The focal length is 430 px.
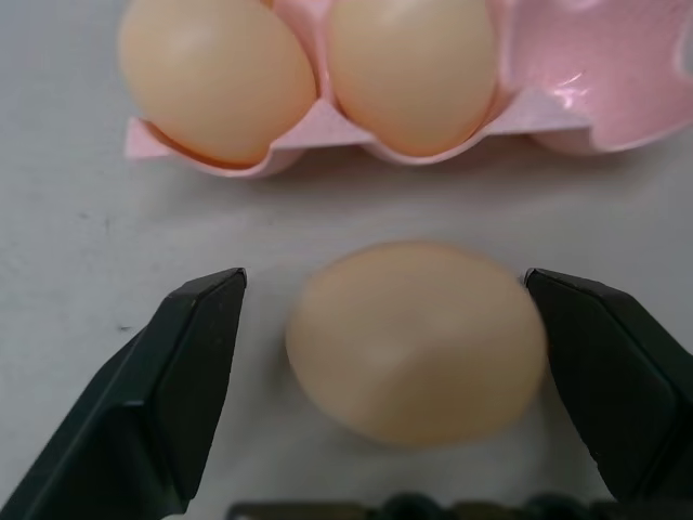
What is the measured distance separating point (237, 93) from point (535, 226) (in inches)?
2.92

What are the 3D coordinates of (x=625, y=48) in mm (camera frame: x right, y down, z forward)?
(71, -55, 107)

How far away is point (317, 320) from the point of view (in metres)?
0.074

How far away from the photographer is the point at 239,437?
0.285 feet

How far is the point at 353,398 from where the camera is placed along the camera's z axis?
0.228 feet

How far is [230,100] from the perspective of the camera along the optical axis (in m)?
0.085

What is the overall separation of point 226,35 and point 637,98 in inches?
3.88

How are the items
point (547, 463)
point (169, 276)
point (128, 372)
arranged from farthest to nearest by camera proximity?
point (169, 276) → point (547, 463) → point (128, 372)

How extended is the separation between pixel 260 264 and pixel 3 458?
0.068m

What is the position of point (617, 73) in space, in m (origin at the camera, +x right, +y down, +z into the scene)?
(0.070, -0.049, 0.109)

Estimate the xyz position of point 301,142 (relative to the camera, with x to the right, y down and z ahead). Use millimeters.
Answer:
(-9, -25, 88)

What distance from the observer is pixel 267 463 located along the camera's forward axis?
0.277 feet

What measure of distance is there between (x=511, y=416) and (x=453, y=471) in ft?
0.062

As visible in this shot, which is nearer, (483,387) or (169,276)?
(483,387)

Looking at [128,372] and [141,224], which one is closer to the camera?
[128,372]

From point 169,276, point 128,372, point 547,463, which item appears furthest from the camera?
point 169,276

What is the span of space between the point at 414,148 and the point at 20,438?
4.19 inches

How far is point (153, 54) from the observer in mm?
81

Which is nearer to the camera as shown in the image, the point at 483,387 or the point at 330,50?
the point at 483,387

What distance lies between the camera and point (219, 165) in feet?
0.322

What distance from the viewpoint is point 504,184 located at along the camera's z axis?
108 millimetres

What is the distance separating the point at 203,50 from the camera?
0.081 metres

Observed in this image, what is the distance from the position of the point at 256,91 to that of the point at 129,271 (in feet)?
0.184
